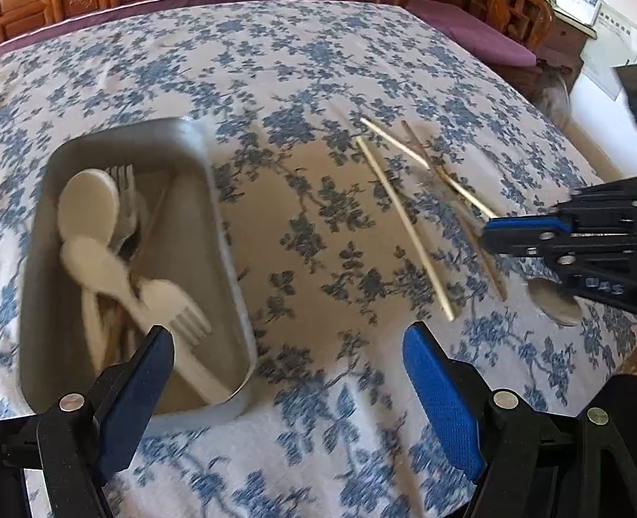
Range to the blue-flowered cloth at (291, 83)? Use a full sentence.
From the lens, the blue-flowered cloth at (291, 83) is about 38.4cm away.
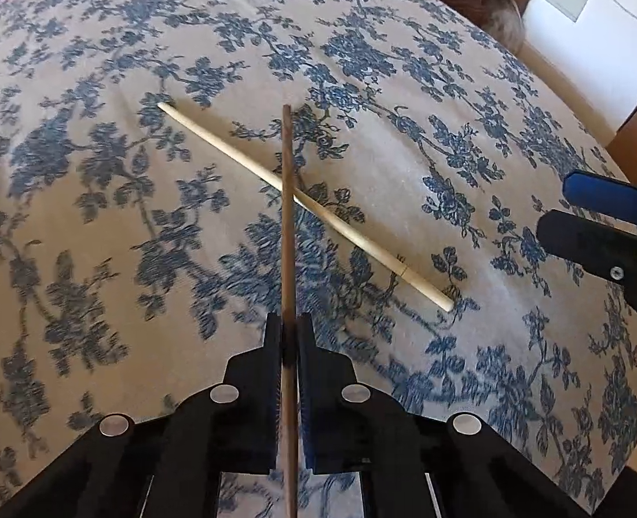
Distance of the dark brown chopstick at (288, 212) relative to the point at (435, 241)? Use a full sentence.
Going straight from the point at (435, 241) to the dark brown chopstick at (288, 212) covers 7.4cm.
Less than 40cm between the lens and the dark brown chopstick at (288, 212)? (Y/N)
Y
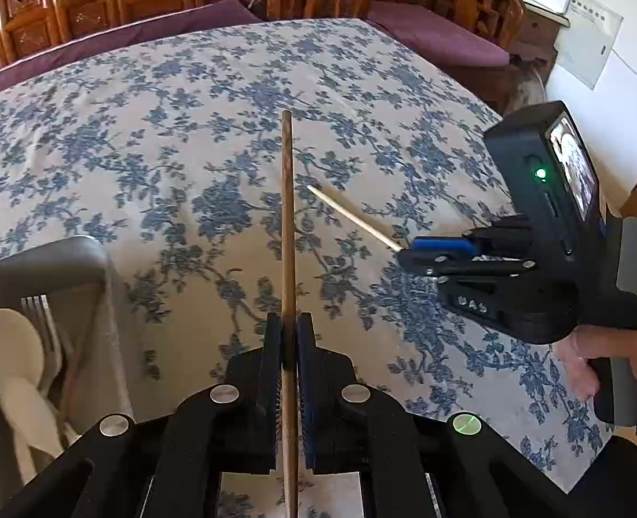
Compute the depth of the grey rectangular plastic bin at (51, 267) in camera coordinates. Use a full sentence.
In camera coordinates, the grey rectangular plastic bin at (51, 267) has a depth of 19.7cm.
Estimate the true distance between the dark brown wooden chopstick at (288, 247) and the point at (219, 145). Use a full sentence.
As the crow flies, the dark brown wooden chopstick at (288, 247) to the point at (219, 145) is 23.5cm.
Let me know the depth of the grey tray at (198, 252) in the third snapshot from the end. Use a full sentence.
Measured from the camera, the grey tray at (198, 252) in the third snapshot from the end is 23.9cm away.
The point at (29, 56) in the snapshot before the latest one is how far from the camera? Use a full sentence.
The range from the camera to the point at (29, 56) in the snapshot before the latest one is 20.1cm.
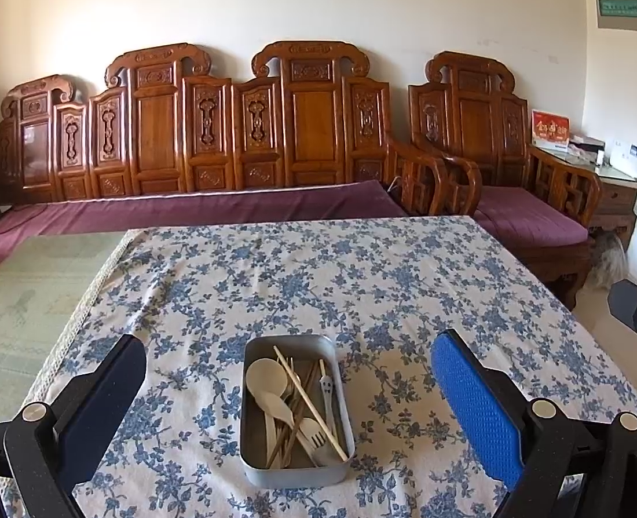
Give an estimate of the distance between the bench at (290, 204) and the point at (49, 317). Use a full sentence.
Going straight from the bench at (290, 204) to the point at (49, 317) covers 97.4cm.
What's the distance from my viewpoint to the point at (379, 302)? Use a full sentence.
The point at (379, 302) sits 65.9cm from the camera.
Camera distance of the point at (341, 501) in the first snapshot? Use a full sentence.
The camera is separated from the point at (341, 501) in the first snapshot by 16.4cm.
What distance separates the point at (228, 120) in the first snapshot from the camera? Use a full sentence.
As far as I can tell, the point at (228, 120) in the first snapshot is 32.6cm from the camera.
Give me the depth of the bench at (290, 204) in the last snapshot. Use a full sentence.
The depth of the bench at (290, 204) in the last snapshot is 136.6cm.
